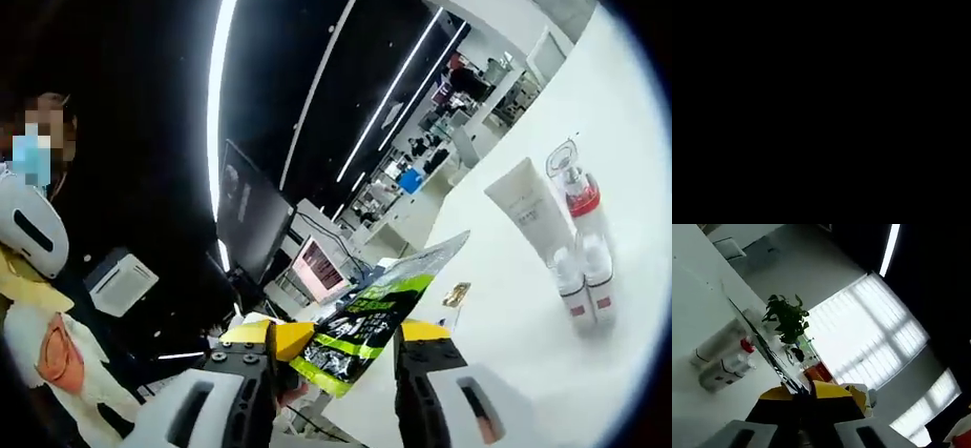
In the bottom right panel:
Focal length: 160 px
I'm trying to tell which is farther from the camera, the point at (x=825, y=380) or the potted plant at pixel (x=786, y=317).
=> the point at (x=825, y=380)
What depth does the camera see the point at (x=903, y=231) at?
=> 179 centimetres
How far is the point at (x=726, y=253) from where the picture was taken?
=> 109 centimetres
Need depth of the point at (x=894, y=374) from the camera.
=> 241 centimetres
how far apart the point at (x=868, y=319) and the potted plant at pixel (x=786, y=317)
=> 197 centimetres
